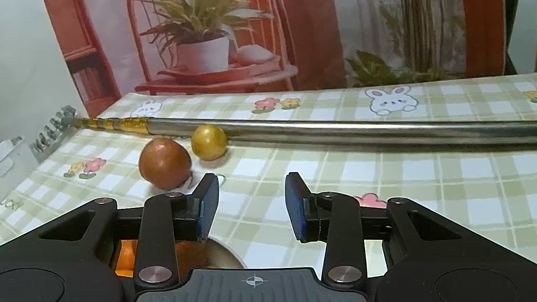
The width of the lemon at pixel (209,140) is 0.046 meters.
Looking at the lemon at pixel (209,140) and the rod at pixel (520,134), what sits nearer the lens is the rod.
